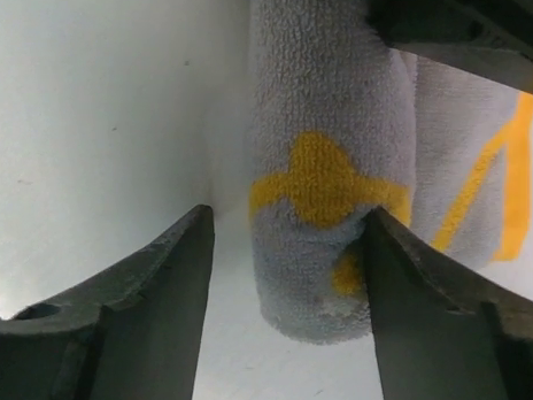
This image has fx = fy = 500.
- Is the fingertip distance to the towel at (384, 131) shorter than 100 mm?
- Yes
